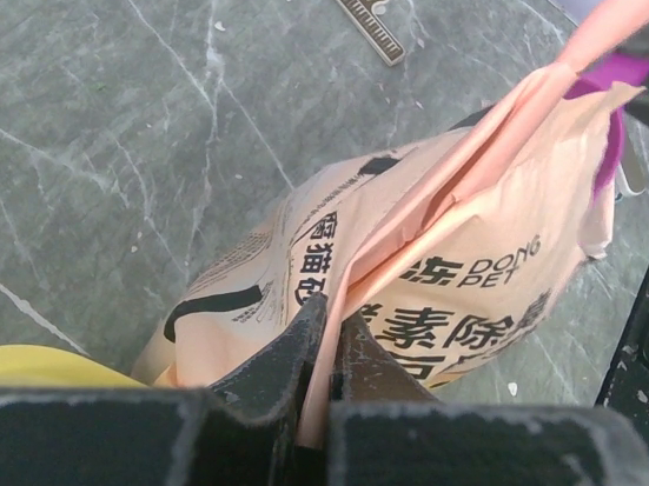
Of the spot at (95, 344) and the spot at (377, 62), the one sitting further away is the spot at (377, 62).
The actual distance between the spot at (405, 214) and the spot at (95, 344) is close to 11 inches.
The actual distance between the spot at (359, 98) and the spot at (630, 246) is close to 12 inches.
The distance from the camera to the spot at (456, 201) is 5 inches.
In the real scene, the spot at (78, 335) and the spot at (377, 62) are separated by 13 inches, point to point.
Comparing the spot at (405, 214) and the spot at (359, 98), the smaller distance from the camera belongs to the spot at (405, 214).
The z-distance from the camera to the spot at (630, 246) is 19 inches.
